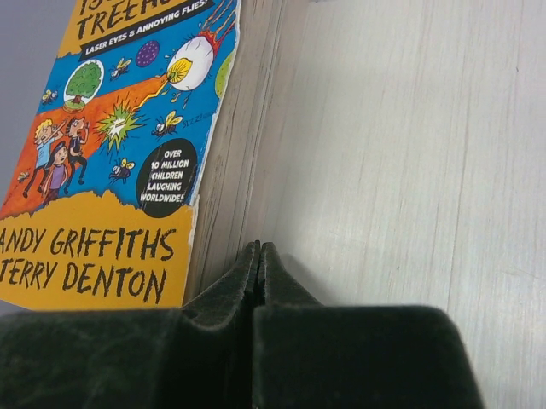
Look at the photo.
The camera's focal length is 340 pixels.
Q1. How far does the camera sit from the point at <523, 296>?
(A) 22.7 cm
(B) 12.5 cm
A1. (B) 12.5 cm

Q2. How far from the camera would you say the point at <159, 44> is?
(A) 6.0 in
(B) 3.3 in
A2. (A) 6.0 in

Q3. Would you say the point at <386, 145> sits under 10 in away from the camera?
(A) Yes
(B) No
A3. (A) Yes

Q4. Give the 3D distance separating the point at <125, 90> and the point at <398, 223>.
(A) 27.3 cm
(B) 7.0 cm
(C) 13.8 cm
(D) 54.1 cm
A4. (C) 13.8 cm

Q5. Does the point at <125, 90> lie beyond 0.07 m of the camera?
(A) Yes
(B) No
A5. (A) Yes

